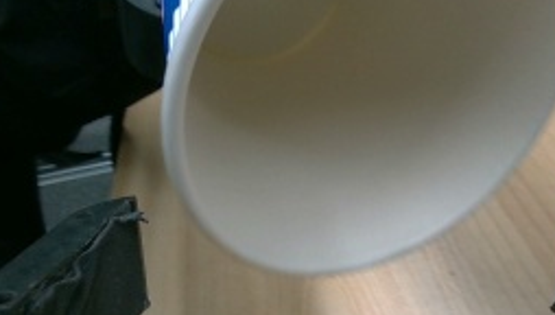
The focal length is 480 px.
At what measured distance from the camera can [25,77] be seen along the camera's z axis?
0.911 feet

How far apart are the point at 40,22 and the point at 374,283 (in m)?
0.223

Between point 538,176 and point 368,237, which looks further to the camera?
point 538,176

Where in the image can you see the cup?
[363, 88]

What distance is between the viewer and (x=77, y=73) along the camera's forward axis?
0.277 m

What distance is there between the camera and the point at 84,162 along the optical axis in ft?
4.921

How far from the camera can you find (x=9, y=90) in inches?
11.45

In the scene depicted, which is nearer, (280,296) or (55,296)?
(55,296)

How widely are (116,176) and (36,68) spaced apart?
98mm

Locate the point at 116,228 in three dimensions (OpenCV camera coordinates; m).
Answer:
(-0.026, 0.012, 0.080)

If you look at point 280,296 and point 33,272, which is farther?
point 280,296

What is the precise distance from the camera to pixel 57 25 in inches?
10.38

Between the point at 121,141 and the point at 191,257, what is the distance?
14.4 centimetres

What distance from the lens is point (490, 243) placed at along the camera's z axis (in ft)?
0.810

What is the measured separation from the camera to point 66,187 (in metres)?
1.465

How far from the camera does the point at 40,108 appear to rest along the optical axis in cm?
29.8

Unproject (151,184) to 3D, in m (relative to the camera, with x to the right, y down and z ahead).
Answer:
(-0.085, 0.019, 0.332)
